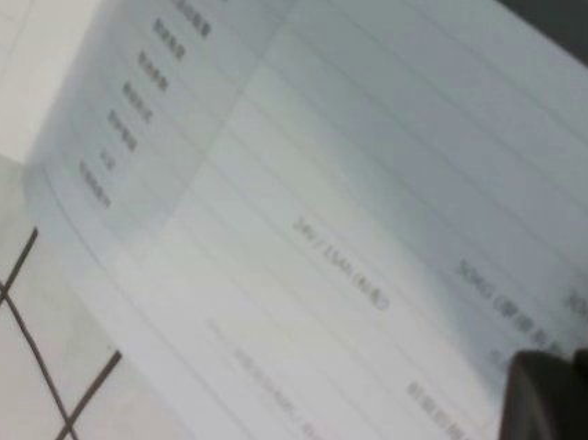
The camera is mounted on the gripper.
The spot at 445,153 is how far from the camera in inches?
5.6in
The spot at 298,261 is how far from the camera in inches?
6.5in
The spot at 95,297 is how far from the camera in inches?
8.3in
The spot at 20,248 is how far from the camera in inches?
9.9in
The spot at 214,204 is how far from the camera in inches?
7.1in
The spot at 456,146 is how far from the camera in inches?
5.6in
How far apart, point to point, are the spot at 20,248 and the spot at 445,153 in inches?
6.1in
